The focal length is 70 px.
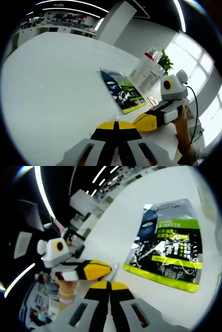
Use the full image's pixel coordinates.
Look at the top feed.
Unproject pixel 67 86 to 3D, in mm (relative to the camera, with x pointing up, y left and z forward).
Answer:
(2, 94, 126)

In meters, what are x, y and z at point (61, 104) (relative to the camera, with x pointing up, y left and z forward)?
(-0.028, 0.086, 0.094)

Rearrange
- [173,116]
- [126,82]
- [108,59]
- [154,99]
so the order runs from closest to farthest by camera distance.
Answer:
[173,116] → [126,82] → [154,99] → [108,59]

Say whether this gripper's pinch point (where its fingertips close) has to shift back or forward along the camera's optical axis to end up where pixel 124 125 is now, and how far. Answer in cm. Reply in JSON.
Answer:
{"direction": "back", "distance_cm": 4.0}

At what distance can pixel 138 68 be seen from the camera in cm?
27.0

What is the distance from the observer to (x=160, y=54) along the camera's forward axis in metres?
0.26

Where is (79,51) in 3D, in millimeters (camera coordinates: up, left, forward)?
(163, 159, 270)

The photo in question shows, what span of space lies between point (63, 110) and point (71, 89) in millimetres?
49

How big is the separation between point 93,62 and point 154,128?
272 millimetres

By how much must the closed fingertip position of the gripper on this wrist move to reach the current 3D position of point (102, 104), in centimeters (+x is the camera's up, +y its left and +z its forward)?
(1.7, 2.1, 1.7)

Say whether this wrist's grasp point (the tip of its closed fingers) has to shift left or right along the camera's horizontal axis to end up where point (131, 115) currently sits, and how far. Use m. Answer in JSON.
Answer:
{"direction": "right", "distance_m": 0.041}

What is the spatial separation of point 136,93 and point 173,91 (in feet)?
0.39

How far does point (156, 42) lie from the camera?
1.90 meters

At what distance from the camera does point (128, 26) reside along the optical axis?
264.2cm

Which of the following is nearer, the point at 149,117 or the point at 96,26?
the point at 149,117

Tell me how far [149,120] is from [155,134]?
8.8 centimetres

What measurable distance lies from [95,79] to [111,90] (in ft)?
0.16

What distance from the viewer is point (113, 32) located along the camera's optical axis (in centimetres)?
209.8

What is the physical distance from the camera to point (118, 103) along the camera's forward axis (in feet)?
0.53

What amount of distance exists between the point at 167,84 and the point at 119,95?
0.422 feet

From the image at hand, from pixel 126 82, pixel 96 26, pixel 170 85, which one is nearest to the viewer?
pixel 170 85

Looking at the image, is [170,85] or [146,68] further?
[146,68]

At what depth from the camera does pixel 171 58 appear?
1.66 metres

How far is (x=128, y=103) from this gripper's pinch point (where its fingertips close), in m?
0.07

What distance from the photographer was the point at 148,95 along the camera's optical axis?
0.29 meters

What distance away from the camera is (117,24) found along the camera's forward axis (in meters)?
1.89
